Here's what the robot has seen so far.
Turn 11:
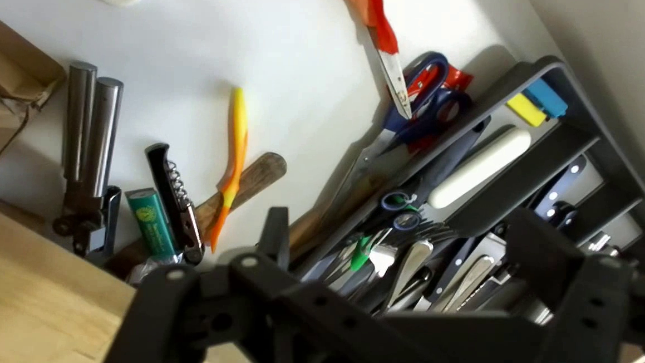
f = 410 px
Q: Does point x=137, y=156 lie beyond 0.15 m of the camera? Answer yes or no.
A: Yes.
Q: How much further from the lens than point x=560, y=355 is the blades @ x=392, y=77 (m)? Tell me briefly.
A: Around 0.274 m, I think.
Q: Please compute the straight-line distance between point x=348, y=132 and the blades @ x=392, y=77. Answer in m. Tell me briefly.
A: About 0.066 m, straight-line.
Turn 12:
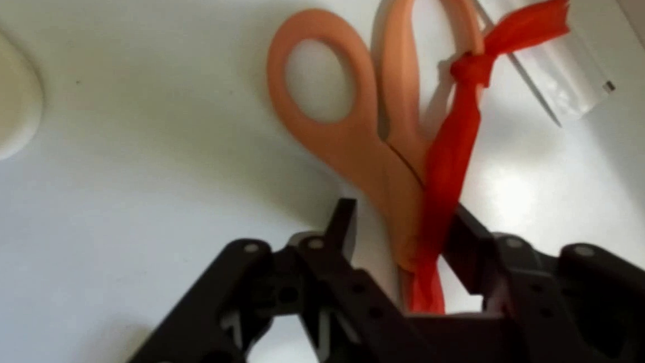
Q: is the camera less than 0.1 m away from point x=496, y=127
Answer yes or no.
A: No.
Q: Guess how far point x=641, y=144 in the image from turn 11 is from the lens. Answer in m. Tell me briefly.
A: About 0.388 m.
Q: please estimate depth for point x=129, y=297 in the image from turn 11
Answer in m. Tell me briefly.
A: 0.217 m.
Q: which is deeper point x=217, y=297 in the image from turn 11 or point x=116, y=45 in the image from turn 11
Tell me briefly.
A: Point x=116, y=45 in the image from turn 11 is the farther one.
